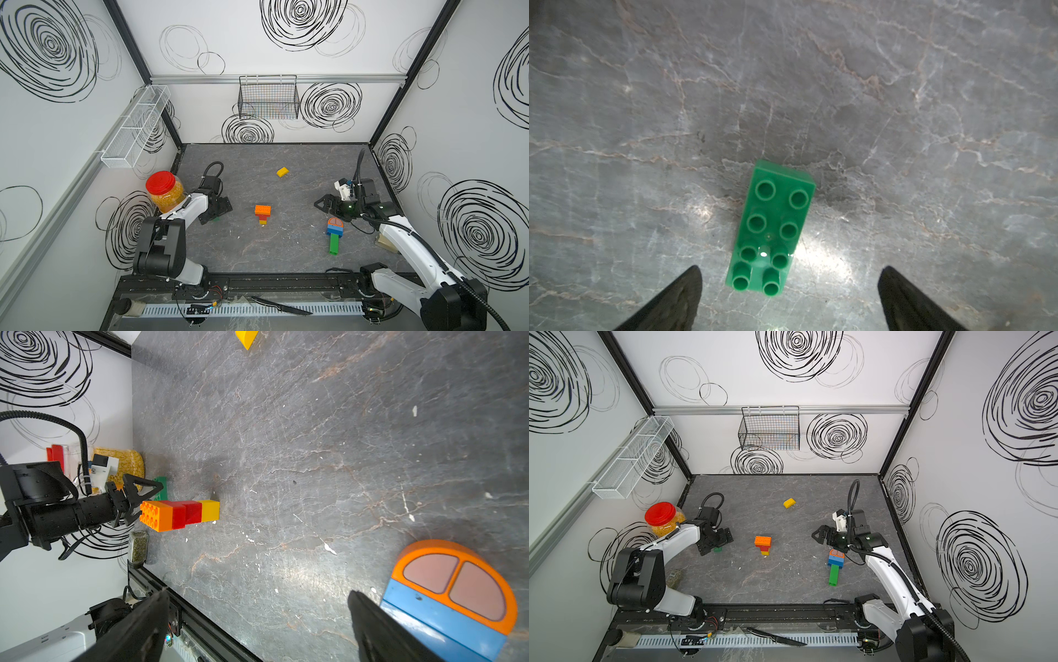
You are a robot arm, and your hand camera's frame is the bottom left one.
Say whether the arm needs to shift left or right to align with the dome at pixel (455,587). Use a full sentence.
With respect to the fingers, the dome at pixel (455,587) is located on the right.
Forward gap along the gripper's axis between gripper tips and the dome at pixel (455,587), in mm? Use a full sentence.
Only counting the approach direction, the dome at pixel (455,587) is forward of the fingertip plane by 29mm.
